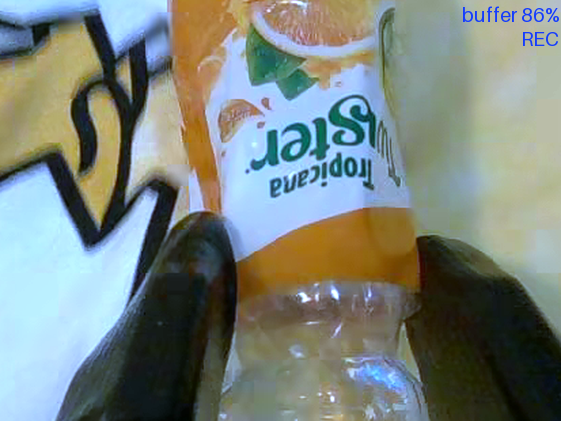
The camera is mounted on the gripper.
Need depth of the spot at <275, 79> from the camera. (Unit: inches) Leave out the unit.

4.0

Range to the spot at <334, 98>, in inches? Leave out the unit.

3.8

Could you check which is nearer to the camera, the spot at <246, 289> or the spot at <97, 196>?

spot at <246, 289>

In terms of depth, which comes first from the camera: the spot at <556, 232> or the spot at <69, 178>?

spot at <556, 232>

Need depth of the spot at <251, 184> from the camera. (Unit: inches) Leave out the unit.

3.8

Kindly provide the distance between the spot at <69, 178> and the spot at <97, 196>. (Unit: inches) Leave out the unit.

0.4

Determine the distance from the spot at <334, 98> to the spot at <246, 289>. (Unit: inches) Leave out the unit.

1.4

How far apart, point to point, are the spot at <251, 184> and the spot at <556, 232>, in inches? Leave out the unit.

2.5

